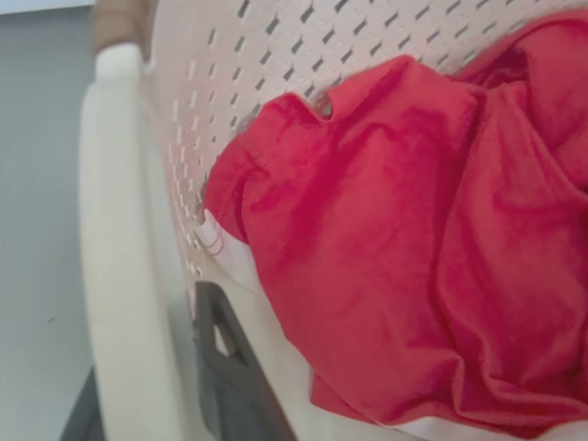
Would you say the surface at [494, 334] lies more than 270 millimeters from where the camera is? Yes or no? No.
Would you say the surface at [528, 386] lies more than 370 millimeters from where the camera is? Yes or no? No.
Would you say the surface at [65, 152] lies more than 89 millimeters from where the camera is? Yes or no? Yes.
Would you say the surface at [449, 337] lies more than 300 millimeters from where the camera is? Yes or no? No.
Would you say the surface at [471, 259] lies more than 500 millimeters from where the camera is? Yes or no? No.
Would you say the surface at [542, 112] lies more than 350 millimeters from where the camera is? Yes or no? No.
